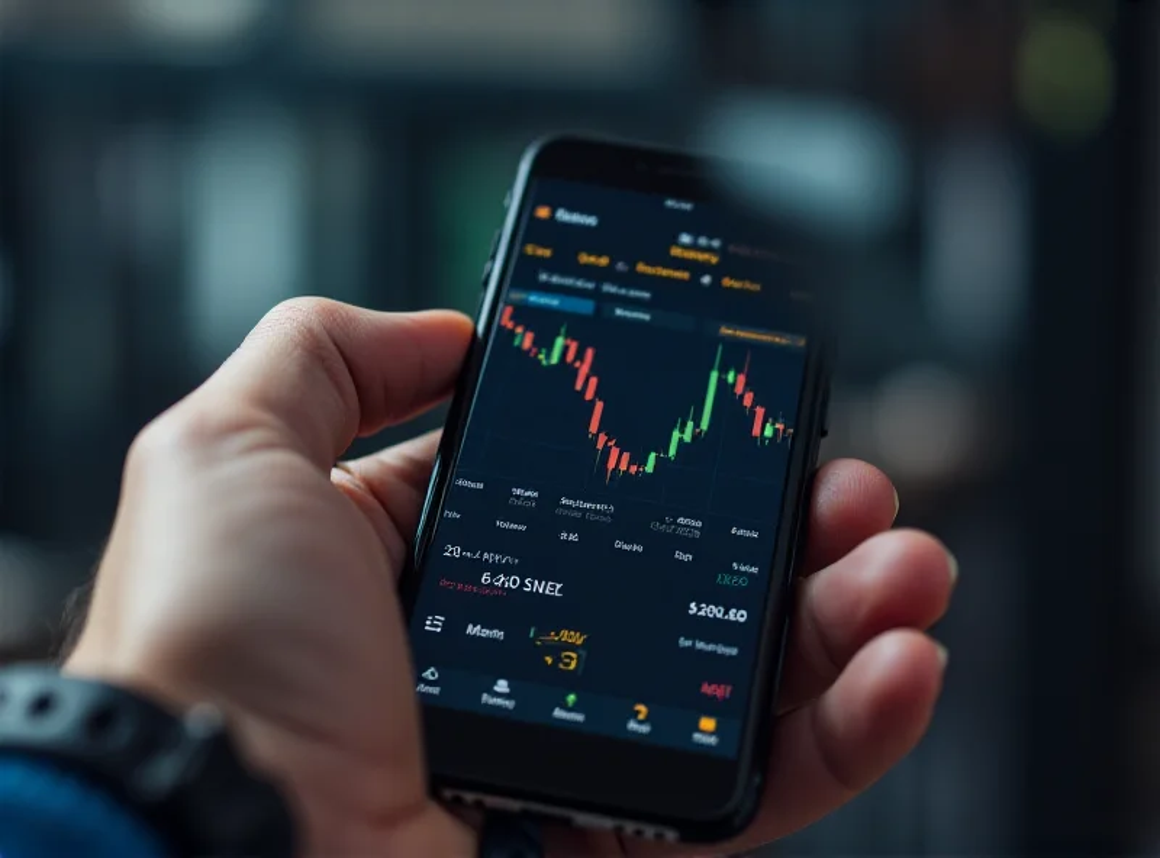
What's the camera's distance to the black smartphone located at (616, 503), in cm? 43.0 cm
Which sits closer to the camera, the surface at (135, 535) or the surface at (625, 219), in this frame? The surface at (135, 535)
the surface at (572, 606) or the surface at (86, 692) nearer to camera The surface at (86, 692)
